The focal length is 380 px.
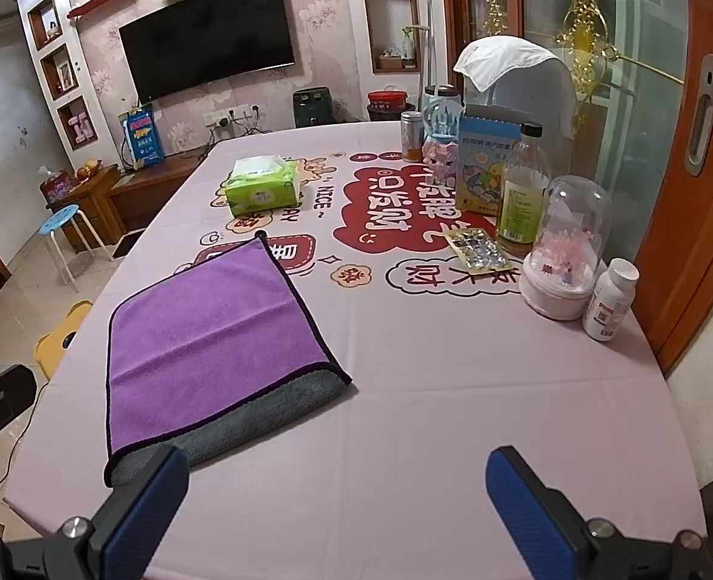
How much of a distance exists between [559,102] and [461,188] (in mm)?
298

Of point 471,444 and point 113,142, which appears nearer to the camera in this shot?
point 471,444

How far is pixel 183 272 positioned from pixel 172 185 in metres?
1.932

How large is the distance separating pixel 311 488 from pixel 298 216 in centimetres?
48.6

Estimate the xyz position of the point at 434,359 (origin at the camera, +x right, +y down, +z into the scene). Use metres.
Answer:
(0.089, 0.077, 0.408)

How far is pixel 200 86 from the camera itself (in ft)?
6.782

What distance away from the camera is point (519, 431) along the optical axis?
33.2 centimetres

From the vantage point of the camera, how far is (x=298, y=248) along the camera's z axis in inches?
23.33

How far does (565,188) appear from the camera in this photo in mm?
374

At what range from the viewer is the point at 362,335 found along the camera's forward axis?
444mm

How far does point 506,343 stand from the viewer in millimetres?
418

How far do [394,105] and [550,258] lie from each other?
1.679 m

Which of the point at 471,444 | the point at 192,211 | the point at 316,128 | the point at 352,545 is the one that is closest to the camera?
the point at 352,545

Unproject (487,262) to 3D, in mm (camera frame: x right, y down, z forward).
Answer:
(192, -45, 522)

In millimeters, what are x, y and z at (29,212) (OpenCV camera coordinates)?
(-3236, -938, 2609)

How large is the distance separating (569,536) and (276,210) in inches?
27.58

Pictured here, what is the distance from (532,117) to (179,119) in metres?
2.457

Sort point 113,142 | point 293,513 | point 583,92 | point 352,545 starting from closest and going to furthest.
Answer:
1. point 352,545
2. point 293,513
3. point 583,92
4. point 113,142

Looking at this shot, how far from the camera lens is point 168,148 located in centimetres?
234.3

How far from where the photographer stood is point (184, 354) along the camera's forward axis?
438 mm

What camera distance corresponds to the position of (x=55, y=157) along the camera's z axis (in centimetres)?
273.4

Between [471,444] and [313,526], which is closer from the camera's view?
[313,526]

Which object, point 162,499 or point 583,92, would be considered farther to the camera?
point 583,92
